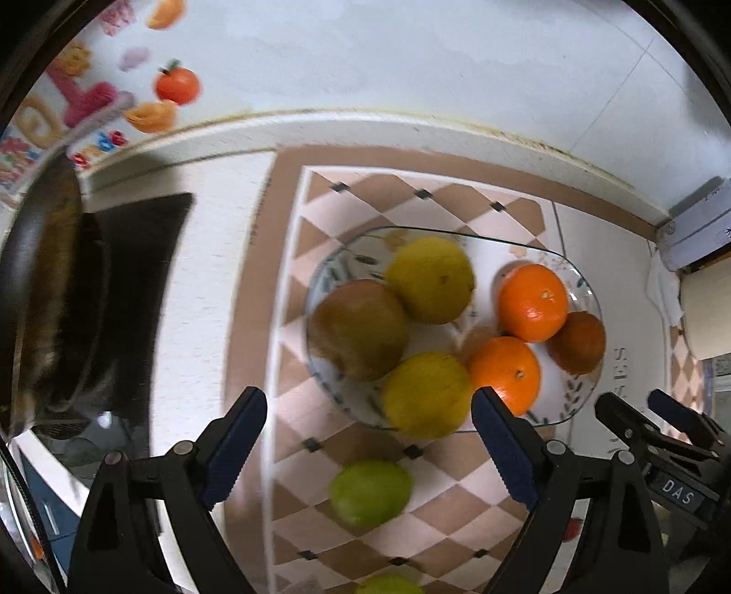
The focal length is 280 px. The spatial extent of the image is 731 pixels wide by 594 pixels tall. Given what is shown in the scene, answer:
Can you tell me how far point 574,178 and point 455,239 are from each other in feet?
0.748

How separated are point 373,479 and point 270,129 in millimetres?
344

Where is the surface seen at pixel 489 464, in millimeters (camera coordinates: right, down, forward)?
(110, 139, 208)

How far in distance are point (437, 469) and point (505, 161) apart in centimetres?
33.5

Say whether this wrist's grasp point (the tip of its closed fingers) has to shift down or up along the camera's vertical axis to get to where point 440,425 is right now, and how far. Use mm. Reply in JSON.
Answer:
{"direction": "down", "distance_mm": 36}

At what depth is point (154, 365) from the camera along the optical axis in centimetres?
22.2

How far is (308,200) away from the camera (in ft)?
0.858

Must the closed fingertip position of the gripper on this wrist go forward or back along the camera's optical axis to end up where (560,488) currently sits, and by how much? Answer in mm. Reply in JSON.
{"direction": "back", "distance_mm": 81}

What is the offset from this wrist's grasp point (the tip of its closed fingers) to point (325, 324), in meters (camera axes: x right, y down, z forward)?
(-0.025, -0.026, 0.038)

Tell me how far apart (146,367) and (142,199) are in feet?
0.735

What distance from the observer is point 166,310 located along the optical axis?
23.5 cm

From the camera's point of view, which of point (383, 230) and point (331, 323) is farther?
point (383, 230)

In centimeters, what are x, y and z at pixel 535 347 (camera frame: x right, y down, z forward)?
(15.5, 3.4, 22.5)

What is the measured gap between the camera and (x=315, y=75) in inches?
7.63

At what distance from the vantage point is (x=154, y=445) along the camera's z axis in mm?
203

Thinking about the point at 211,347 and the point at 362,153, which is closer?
the point at 211,347

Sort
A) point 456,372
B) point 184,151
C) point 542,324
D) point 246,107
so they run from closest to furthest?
point 456,372
point 542,324
point 246,107
point 184,151

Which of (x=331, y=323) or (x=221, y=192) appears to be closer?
(x=331, y=323)

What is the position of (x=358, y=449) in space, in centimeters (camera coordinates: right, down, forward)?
(-0.7, 11.5, 21.1)

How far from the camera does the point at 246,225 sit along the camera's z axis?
25.5 centimetres

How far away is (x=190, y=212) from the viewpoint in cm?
26.0

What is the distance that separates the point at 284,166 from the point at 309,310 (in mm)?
179

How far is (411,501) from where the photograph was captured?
20.1cm

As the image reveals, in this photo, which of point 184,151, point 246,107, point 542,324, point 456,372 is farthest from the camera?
point 184,151

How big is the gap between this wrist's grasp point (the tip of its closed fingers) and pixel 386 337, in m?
0.044

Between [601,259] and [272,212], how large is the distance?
390mm

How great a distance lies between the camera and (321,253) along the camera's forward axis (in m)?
0.248
